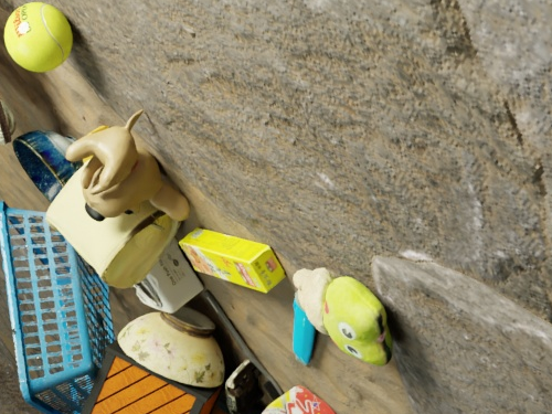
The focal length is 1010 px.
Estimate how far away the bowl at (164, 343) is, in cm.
126.8
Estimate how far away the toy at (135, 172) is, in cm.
103.5
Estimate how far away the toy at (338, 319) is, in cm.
90.2
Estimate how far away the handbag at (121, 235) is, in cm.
112.5
